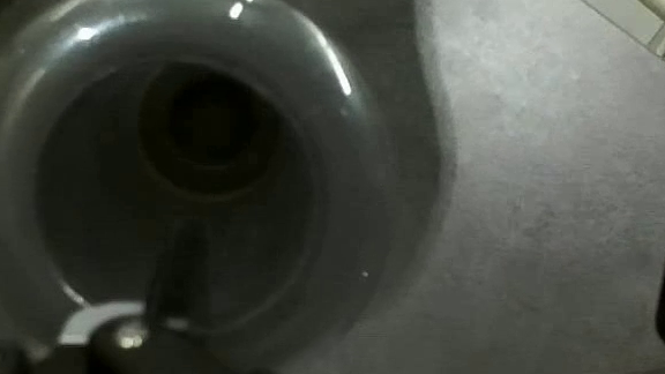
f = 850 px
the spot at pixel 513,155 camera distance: 29 centimeters
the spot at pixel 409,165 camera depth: 29 centimeters
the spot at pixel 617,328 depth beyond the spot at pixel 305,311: 15 centimeters
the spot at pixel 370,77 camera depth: 28 centimeters
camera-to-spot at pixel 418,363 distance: 30 centimeters
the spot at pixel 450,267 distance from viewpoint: 30 centimeters
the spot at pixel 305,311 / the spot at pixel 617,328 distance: 19 centimeters
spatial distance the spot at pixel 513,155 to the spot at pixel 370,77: 6 centimeters
